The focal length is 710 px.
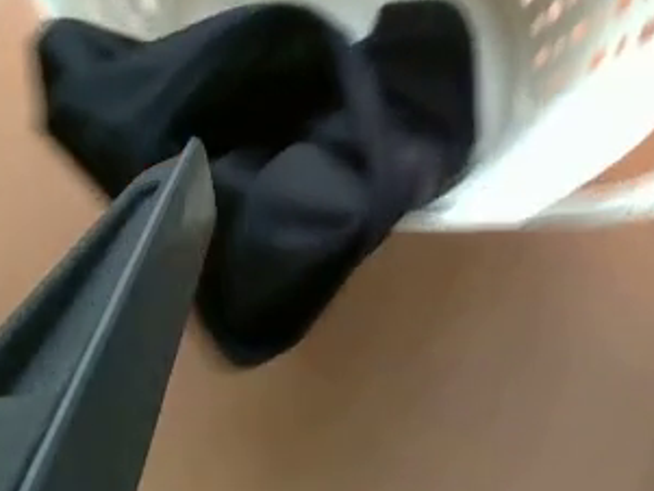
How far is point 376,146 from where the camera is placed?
316 millimetres

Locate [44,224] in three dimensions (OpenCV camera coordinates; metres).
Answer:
(-0.240, -0.019, 0.639)

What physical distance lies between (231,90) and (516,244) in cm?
38.9

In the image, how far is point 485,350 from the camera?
0.633 meters

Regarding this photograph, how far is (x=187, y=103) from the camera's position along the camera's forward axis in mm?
321

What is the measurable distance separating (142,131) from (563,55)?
0.392 m

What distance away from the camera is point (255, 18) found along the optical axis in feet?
1.063

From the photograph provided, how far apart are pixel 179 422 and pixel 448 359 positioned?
23.4 centimetres

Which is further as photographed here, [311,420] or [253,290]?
[311,420]

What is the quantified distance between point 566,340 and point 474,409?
10.9cm

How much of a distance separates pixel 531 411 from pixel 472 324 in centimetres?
9.6

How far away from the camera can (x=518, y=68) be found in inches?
25.17

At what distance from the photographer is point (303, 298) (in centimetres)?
33.7

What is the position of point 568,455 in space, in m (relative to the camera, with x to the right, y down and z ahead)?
(0.222, 0.193, 0.630)

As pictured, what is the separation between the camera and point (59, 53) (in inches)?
12.84

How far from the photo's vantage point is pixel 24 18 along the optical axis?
646 millimetres

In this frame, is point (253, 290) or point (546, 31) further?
point (546, 31)

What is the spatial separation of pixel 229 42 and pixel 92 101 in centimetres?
6.5

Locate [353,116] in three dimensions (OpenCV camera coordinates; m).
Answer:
(0.013, -0.060, 0.324)

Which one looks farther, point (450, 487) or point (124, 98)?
point (450, 487)

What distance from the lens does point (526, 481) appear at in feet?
2.048
